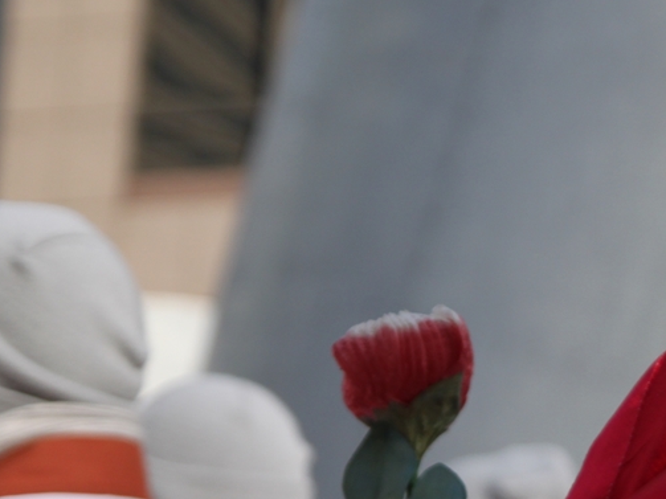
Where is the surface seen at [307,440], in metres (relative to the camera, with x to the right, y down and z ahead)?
(-0.07, 0.55, 6.06)

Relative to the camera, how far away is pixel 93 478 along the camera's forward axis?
10.2ft

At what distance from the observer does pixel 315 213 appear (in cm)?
678

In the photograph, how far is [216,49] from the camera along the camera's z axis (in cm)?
1703

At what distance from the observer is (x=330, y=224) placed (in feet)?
22.0

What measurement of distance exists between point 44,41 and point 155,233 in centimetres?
219

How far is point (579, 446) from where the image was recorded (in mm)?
5844

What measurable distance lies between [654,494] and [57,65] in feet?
55.2

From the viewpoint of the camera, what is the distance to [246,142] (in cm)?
1694

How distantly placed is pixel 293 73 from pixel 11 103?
11.3 metres

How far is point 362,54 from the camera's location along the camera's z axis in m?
6.91

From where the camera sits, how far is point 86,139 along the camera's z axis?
1755 centimetres

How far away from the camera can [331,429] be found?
605 centimetres

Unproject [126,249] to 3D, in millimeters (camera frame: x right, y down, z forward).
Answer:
(-1652, 2, 17025)

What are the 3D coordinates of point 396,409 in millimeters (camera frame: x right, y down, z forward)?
(57, 145, 1887)
